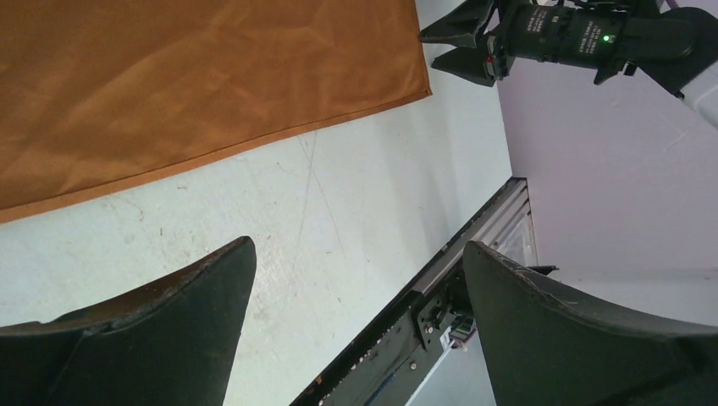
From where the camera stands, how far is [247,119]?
319mm

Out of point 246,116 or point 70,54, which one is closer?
point 70,54

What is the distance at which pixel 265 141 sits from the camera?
33.2 cm

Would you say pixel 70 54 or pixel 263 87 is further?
pixel 263 87

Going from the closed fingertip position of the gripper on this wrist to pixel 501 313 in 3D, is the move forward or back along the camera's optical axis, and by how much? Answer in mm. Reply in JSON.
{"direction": "back", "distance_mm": 41}

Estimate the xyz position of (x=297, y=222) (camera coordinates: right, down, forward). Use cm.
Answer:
(-6.3, 1.7, 36.5)

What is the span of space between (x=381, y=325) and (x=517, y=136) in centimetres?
47.5

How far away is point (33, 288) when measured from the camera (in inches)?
8.97

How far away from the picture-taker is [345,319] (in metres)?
0.417

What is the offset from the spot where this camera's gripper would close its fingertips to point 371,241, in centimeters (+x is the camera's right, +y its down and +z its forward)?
(1.4, 2.7, 29.0)

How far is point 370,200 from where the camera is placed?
43.5 cm

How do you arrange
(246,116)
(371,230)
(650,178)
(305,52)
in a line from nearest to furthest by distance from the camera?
(246,116) < (305,52) < (371,230) < (650,178)

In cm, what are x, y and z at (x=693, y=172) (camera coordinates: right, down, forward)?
(51.6, -4.9, 56.0)

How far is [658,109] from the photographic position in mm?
551

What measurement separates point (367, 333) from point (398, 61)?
341 millimetres

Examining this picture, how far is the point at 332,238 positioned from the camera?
1.302ft

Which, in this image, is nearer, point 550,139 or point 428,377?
point 428,377

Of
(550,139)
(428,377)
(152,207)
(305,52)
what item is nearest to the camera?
(152,207)

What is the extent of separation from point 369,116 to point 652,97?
1.494ft

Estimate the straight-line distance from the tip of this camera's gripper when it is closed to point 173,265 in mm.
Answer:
202

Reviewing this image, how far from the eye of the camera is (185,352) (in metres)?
0.092

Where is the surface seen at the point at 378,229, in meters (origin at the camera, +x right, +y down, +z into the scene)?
(0.021, 0.031, 0.448)

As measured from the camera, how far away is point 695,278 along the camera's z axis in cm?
34.9

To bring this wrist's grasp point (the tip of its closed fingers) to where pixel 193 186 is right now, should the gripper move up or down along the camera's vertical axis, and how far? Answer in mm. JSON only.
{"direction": "up", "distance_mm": 32}

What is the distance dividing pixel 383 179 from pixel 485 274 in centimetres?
33.2

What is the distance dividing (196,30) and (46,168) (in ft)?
0.477

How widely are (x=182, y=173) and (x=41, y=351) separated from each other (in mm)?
257
